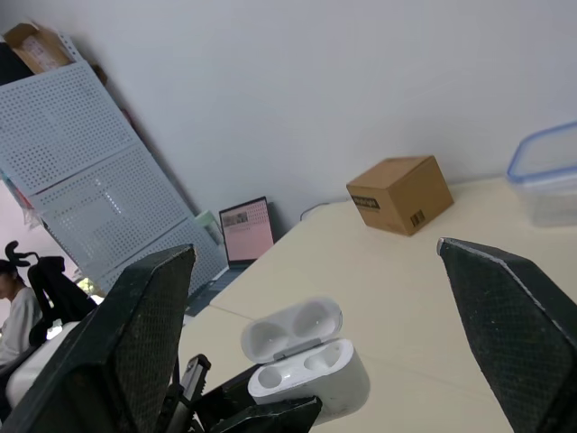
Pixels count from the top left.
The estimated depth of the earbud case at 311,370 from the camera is 14.9cm.
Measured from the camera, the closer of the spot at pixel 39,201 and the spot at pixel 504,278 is the spot at pixel 504,278.
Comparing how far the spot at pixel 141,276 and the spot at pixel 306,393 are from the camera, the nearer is the spot at pixel 141,276.
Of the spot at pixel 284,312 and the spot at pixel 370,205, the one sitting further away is the spot at pixel 370,205.
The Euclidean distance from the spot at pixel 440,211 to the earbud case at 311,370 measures 54.2cm.
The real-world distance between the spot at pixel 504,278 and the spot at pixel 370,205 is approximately 62.3cm.
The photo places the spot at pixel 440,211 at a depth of 62.2cm.
